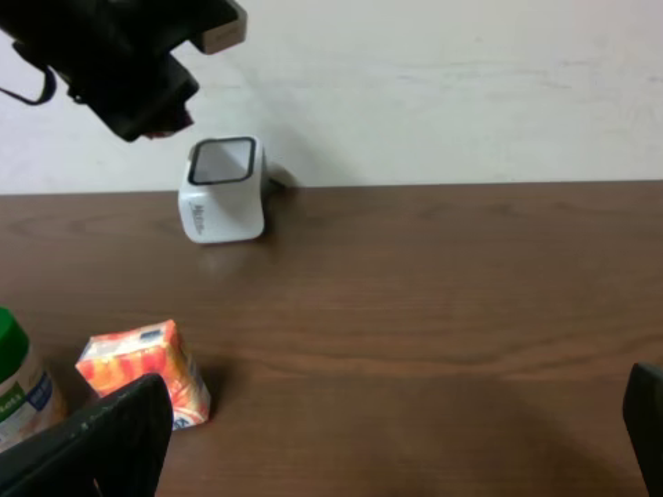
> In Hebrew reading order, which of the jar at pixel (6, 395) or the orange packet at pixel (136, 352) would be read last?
the jar
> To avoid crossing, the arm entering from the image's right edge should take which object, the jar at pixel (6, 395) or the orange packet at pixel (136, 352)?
the orange packet
